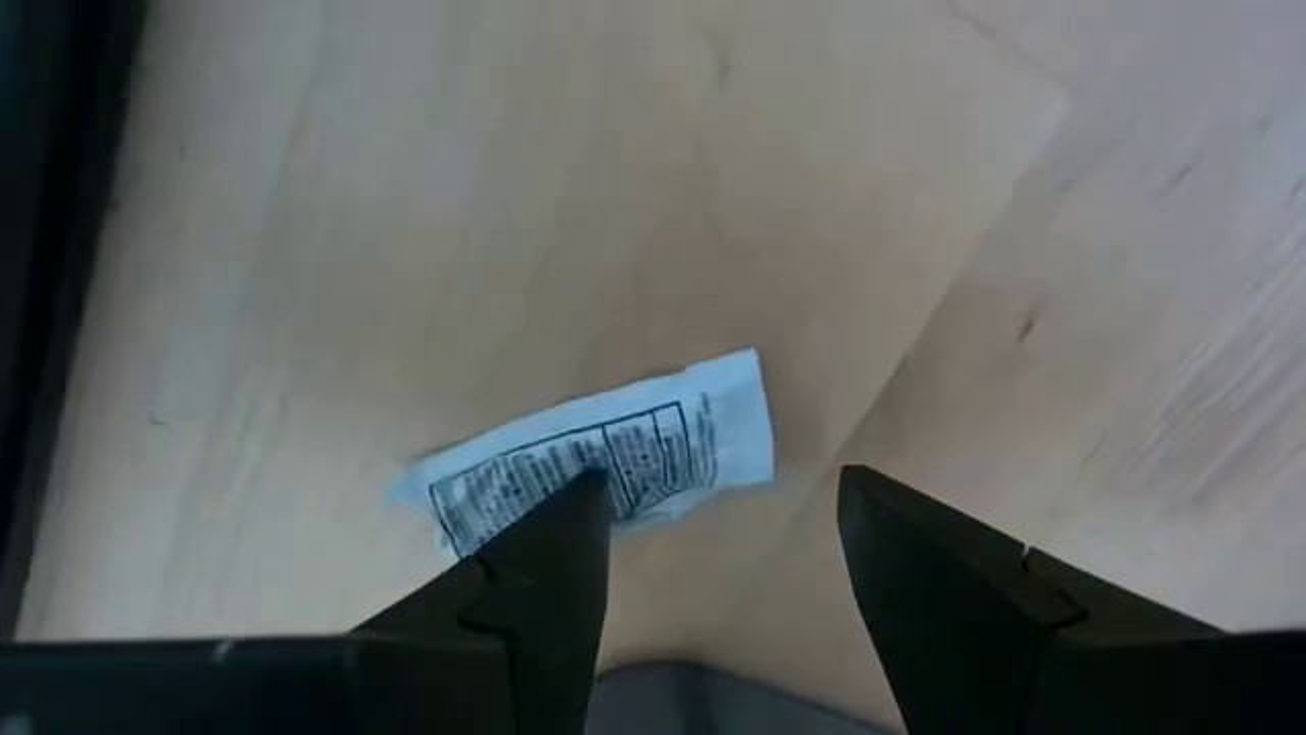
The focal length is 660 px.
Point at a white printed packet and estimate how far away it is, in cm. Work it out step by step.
Position in the image: (674, 429)
Endpoints: (432, 516), (767, 417)
Apparent span = sqrt((767 - 432)**2 + (516 - 417)**2) = 349 px
Physical span ~ 5.5 cm
Depth = focal length * physical span / apparent span = 660 * 5.5 / 349 = 10.4 cm
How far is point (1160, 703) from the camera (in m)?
0.046
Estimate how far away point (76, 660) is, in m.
0.036
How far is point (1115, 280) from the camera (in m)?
0.103
